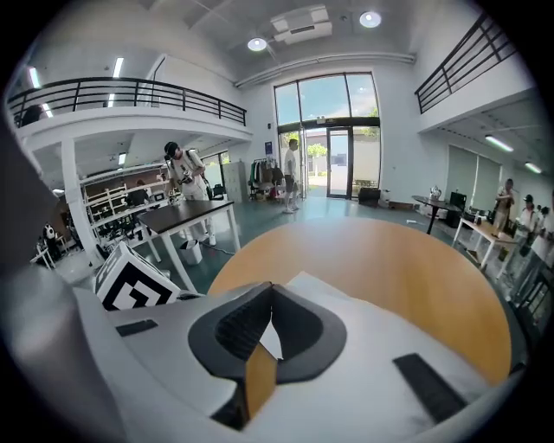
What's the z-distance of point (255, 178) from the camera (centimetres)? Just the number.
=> 411.5
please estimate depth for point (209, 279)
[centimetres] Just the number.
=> 120.8
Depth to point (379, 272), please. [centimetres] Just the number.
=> 27.7
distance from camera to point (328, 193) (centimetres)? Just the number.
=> 393.5
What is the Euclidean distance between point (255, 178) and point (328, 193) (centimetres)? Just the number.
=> 238.5
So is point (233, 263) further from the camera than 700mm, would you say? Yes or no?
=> No.
